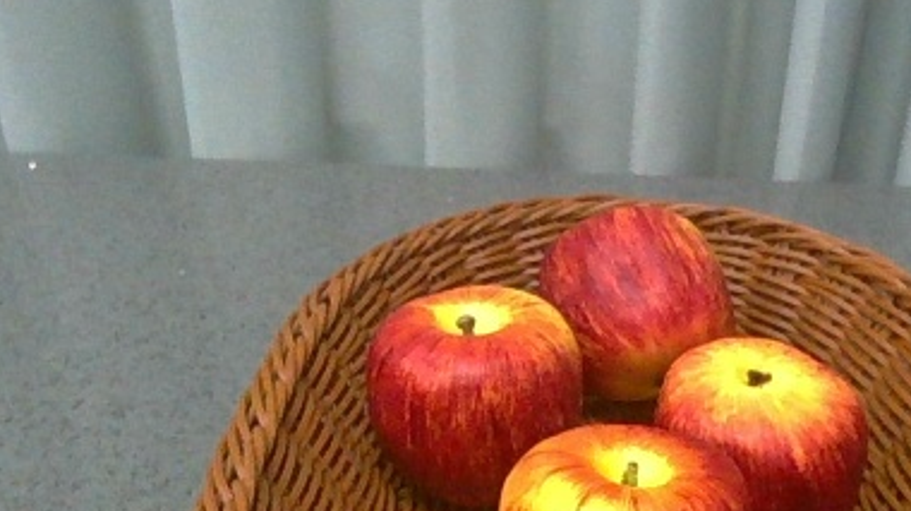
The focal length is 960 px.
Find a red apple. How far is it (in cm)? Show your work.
Location: (473, 370)
Opposite edges: (391, 458), (548, 306)
Size in the image = √((548 − 391)² + (458 − 306)²) = 219 px
Real size ≈ 7.0 cm
Depth = focal length × real size / size in the image = 960 × 7.0 / 219 = 30.7 cm
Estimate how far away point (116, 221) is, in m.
0.57
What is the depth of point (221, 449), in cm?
26.4
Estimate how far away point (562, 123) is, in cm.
68.0
